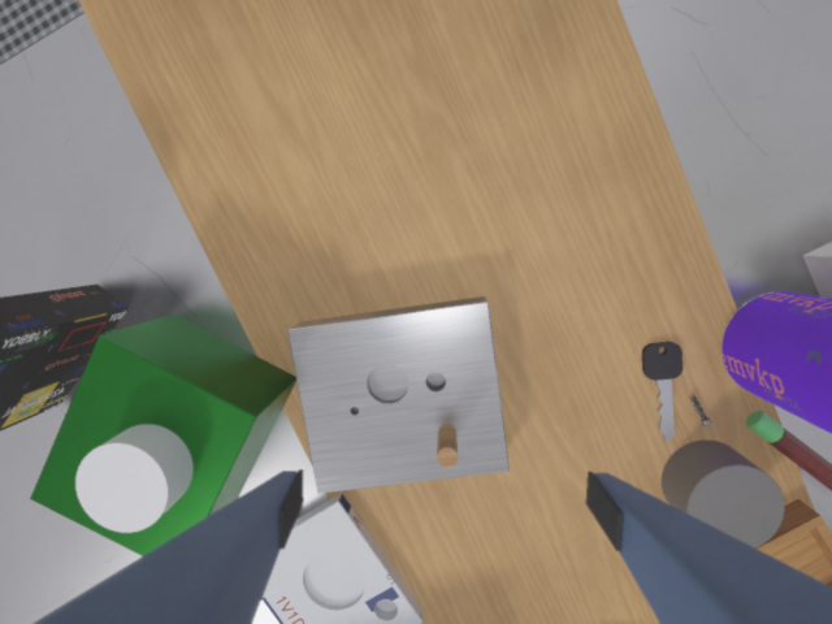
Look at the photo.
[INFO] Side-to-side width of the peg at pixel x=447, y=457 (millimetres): 9
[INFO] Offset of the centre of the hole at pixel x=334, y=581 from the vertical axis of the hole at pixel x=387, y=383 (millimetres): 119
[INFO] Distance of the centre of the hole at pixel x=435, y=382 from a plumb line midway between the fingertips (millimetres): 5
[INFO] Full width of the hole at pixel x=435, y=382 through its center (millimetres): 10
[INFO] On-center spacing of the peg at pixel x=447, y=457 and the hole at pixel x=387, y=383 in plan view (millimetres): 38
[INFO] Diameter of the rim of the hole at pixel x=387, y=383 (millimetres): 20
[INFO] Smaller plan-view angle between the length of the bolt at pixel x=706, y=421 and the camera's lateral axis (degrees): 59
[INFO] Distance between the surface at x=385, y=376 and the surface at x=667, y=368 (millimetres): 142
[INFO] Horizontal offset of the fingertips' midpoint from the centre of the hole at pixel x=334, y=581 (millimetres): 128
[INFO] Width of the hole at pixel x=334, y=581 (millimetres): 35
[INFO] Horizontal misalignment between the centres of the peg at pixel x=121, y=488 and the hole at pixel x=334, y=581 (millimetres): 110
